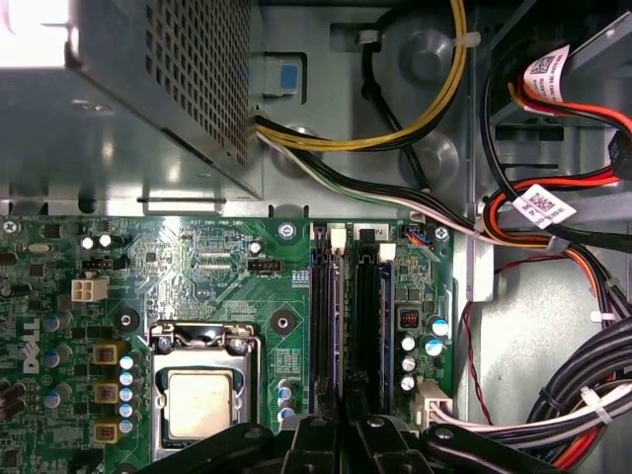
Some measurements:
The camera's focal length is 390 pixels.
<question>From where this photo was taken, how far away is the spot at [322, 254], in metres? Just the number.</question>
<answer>0.173</answer>
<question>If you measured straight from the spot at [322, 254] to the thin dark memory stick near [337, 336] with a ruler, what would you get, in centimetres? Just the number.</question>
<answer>3.6</answer>
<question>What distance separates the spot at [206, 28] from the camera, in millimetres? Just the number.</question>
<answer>99</answer>
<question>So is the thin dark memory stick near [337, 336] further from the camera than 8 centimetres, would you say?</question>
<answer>Yes.</answer>
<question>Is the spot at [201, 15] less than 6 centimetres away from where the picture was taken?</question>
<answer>No.</answer>
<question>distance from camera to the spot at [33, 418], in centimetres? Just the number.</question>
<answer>18.6</answer>
